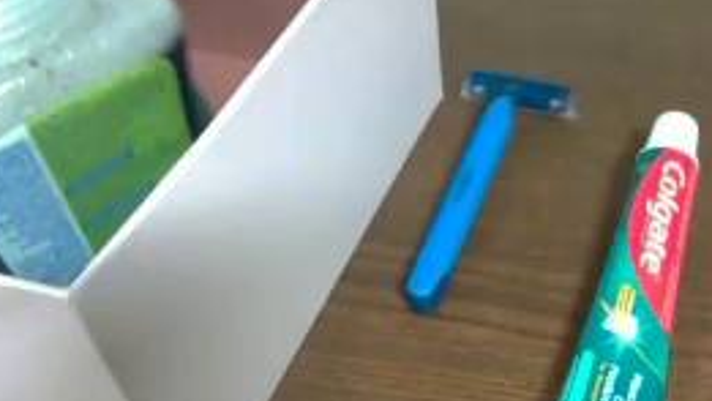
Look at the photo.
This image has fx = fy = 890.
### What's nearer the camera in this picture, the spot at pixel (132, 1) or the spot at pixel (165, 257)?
spot at pixel (165, 257)

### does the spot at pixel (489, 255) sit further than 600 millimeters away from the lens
No.

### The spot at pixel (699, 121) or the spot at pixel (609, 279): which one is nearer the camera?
spot at pixel (609, 279)

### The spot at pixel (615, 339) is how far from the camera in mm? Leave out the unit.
238

